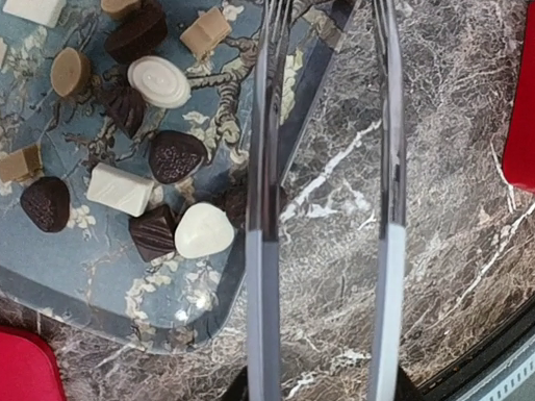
Input: If this photo were rotated a quarter turn clockwise, which part would the dark heart-shaped chocolate at 177,155 end up in, bottom or top?
[a] bottom
[b] top
Output: b
Input: Suppose the robot wants the dark heart-shaped chocolate at 177,155 dead centre in its view. Should it rotate the camera left or right?
[a] right
[b] left
Output: b
Input: For the longest reach from an image edge to the red box at 533,150, should the arm enter from the right or left edge?
[a] right
[b] left
Output: b
Input: Would nudging the camera leftward bring the red box at 533,150 closer to the middle of the view?
[a] no
[b] yes
Output: a
